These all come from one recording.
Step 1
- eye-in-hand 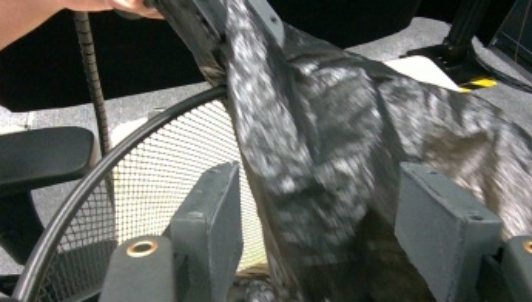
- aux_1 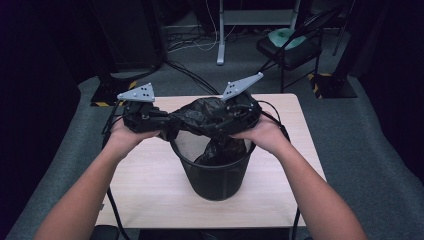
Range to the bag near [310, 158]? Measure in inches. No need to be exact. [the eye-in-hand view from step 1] 6
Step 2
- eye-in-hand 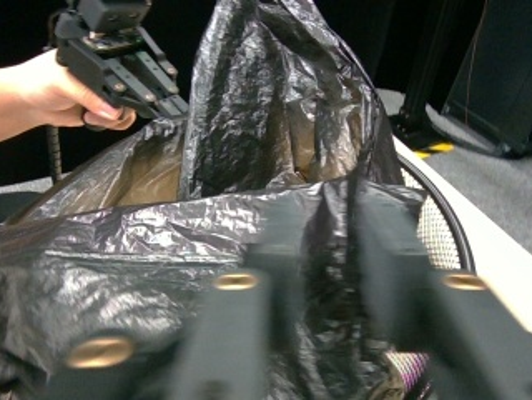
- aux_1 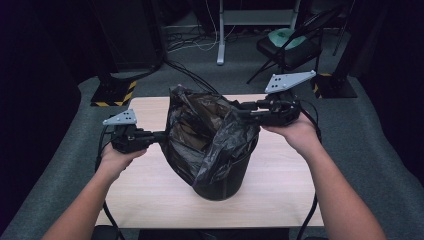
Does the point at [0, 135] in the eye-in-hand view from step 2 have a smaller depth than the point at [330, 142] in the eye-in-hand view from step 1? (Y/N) N
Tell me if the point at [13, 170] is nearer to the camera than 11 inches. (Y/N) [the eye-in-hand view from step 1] N
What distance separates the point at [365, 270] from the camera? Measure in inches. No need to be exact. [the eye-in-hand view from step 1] 6
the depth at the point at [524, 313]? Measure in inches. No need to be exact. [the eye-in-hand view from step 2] 17
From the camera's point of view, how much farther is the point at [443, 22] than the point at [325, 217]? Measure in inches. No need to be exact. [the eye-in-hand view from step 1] 57
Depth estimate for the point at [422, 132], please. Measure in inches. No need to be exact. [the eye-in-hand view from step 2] 70
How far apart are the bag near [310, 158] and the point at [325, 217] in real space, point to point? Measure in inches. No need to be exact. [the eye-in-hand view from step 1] 1
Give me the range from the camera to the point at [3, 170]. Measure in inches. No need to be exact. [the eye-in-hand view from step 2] 48
